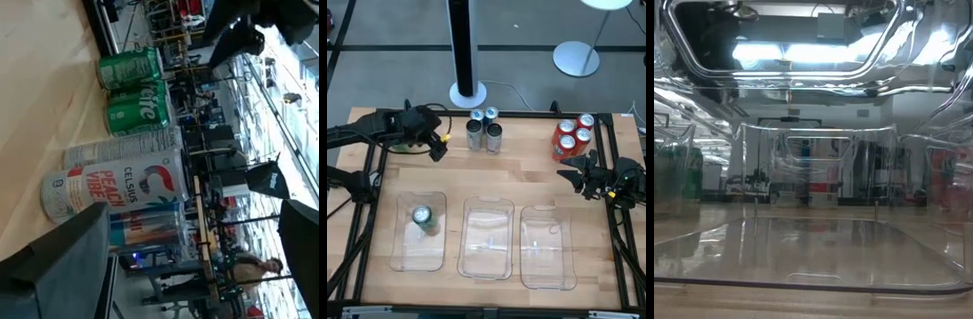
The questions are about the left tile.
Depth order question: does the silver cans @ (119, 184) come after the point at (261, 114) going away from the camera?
no

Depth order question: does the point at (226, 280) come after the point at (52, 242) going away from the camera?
yes

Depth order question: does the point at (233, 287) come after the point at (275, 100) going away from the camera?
no

